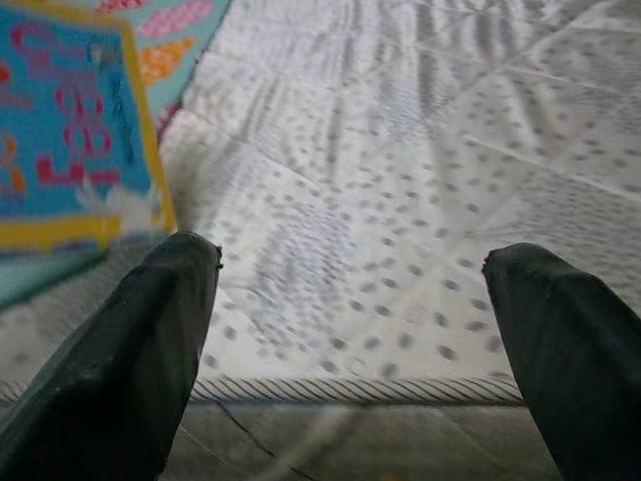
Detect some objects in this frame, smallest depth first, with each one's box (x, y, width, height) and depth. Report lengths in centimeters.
- blue and yellow book: [0, 1, 175, 256], 24.4 cm
- white spotted quilt: [0, 0, 641, 401], 29.7 cm

